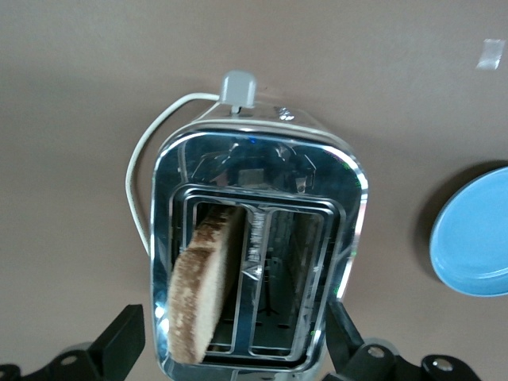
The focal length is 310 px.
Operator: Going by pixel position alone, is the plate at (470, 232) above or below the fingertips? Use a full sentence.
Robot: In the photo, the plate at (470, 232) is above the fingertips.
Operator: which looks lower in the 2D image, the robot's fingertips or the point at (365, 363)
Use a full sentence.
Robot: In the 2D image, the point at (365, 363) appears lower than the robot's fingertips.
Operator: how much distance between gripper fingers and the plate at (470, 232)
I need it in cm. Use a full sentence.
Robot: The Euclidean distance from the gripper fingertips to the plate is 39.8cm.
